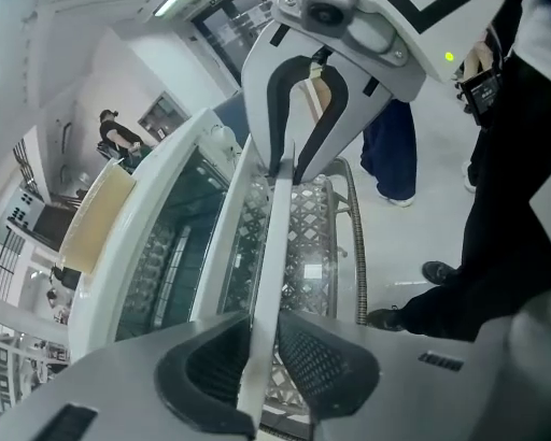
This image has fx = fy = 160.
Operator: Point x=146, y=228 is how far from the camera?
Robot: around 143 mm
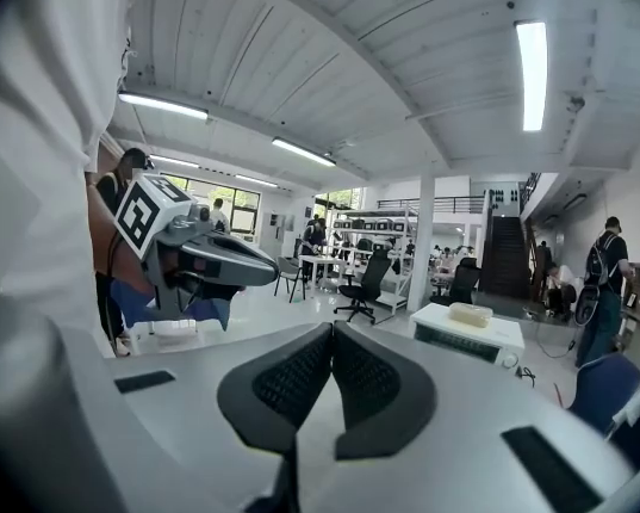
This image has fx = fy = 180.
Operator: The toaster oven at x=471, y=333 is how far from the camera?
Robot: around 487 mm
